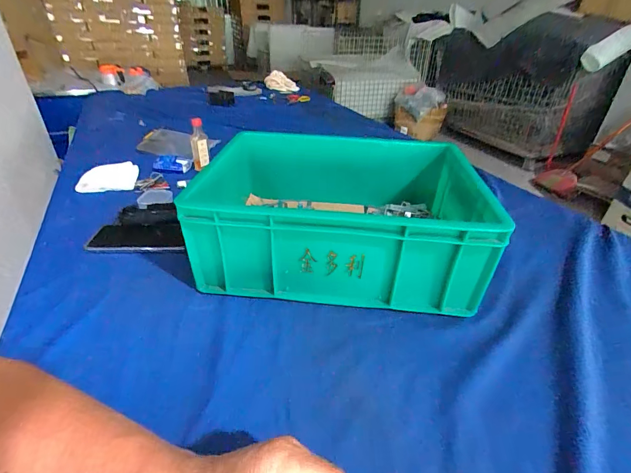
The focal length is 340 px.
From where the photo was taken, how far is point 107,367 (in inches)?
15.73

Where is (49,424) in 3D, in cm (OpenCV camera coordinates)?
(-21.0, 14.9, 26.8)

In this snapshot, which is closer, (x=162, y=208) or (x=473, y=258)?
(x=473, y=258)

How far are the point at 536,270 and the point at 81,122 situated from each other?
4.860ft

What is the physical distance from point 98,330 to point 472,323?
0.48m

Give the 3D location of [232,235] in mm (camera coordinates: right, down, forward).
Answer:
(-103, -1, 423)

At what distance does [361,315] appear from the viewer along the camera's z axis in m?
0.46

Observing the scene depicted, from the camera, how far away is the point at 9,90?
40.65 inches

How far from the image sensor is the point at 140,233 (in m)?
0.57

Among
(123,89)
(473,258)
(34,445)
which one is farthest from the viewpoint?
(123,89)

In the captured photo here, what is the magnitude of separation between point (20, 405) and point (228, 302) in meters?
0.23

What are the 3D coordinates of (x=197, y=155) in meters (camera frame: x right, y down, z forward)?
(-0.282, -0.194, 0.813)

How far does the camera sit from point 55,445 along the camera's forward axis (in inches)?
10.20

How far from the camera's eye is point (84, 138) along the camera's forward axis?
1.23m

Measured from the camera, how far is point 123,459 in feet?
0.82

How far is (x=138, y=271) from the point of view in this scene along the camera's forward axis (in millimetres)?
513

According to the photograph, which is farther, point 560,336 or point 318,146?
point 318,146

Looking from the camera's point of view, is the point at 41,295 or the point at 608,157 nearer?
the point at 41,295

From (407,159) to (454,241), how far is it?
0.28m

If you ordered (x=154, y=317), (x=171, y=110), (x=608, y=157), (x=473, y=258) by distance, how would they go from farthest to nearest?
(x=608, y=157), (x=171, y=110), (x=154, y=317), (x=473, y=258)

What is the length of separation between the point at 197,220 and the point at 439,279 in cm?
31.1

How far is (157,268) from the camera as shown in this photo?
1.719ft

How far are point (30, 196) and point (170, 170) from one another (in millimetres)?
643
